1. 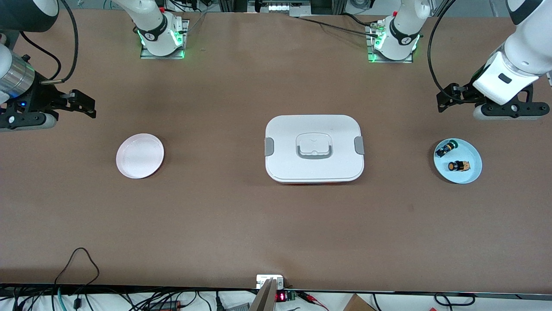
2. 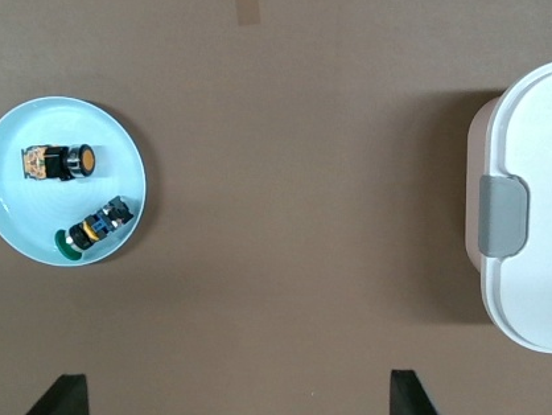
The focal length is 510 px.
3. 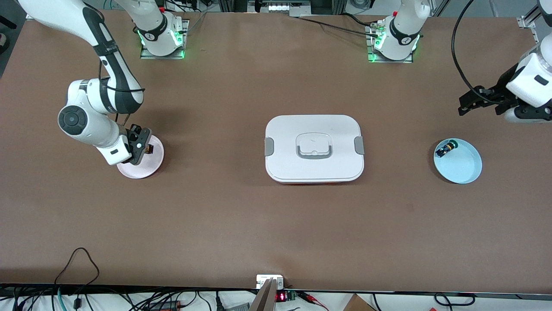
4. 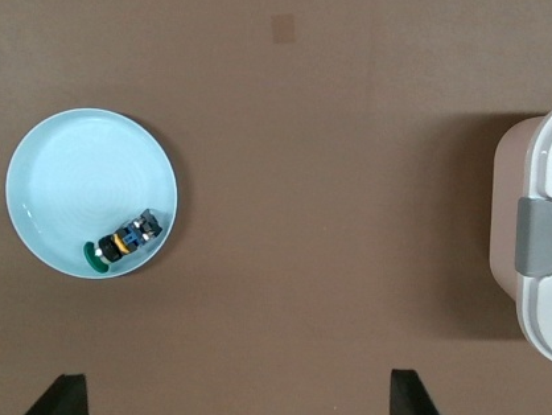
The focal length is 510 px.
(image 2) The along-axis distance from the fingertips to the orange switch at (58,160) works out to 37.3 cm.
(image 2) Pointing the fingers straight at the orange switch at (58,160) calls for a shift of 21.5 cm to the left and 5.8 cm up.
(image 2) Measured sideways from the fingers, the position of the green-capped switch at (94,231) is 18.0 cm to the left.
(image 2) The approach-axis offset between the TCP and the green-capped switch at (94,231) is 37.2 cm.
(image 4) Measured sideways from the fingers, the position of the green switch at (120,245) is 15.2 cm to the left.
